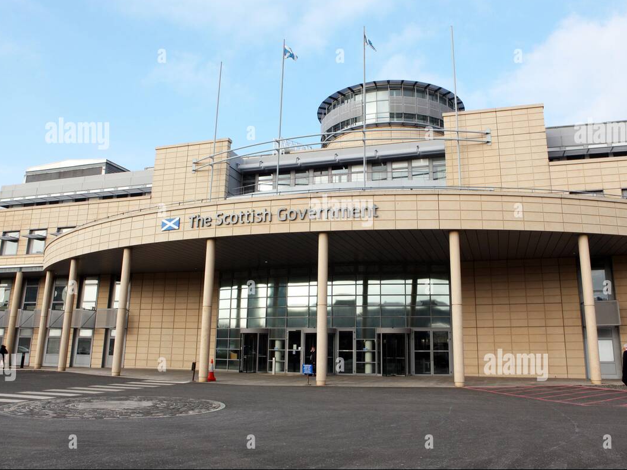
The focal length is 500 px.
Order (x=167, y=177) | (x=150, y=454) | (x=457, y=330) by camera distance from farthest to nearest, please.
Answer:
1. (x=167, y=177)
2. (x=457, y=330)
3. (x=150, y=454)

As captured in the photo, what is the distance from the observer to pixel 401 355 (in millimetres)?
28638

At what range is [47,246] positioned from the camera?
122 feet

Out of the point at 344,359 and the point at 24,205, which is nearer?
the point at 344,359

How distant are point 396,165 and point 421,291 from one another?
9.59 meters

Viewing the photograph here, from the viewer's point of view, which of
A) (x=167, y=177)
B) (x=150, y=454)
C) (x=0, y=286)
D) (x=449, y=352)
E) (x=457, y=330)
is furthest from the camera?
(x=0, y=286)

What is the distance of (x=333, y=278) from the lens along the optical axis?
102 ft

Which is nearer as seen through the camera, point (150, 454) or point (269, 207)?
point (150, 454)

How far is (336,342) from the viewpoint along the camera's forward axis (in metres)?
29.8

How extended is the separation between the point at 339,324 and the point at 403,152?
12.6m

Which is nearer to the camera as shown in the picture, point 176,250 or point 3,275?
point 176,250

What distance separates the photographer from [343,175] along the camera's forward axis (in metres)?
35.6

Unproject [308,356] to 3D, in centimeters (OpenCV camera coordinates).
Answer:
(-28, 711, 2928)

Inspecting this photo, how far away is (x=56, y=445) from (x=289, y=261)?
22.6 metres

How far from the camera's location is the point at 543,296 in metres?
28.3

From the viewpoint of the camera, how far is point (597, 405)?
15088 millimetres

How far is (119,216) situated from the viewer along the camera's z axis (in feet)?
96.3

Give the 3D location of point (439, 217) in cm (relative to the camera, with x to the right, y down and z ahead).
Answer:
(576, -80, 2265)

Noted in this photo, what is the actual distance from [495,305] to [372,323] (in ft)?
24.0

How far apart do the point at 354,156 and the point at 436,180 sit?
233 inches

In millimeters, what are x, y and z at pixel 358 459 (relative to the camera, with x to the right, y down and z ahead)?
(704, 3510, 7796)

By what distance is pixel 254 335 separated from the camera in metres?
32.2

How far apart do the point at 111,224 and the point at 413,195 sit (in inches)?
689
